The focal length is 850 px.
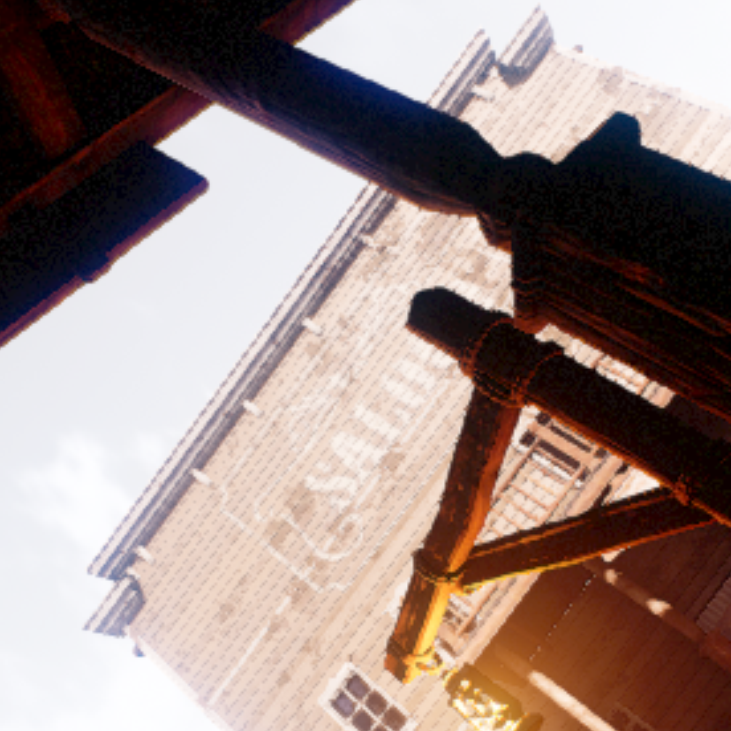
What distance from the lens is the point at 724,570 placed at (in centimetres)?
1234

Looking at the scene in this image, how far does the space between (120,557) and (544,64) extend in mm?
12608

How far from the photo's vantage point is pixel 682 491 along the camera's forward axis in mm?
2463

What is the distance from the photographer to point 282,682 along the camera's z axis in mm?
14381

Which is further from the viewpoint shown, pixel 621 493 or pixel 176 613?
pixel 176 613

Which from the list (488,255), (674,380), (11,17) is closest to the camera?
(674,380)

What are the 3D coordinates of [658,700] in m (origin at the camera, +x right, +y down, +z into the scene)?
(4.44, 5.05, 11.99)

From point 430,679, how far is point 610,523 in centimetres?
1157

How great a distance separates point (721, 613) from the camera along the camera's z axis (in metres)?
22.8

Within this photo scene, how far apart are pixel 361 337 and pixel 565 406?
1408 cm

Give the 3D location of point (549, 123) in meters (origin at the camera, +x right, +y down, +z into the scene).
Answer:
(3.48, -4.34, 17.08)

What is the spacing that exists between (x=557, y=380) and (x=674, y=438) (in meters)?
0.41

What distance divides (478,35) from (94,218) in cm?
1636

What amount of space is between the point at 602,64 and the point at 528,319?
16.6m

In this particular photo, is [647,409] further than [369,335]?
No

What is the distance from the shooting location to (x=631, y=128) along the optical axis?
185cm

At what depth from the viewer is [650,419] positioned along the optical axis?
256cm

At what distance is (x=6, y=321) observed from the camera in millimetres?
2887

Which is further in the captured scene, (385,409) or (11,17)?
(385,409)

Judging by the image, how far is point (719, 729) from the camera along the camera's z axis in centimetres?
1151

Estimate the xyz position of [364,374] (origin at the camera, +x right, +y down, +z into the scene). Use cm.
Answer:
(0, 28, 1637)

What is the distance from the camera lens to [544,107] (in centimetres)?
1729

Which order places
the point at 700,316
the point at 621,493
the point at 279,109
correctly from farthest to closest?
1. the point at 621,493
2. the point at 279,109
3. the point at 700,316
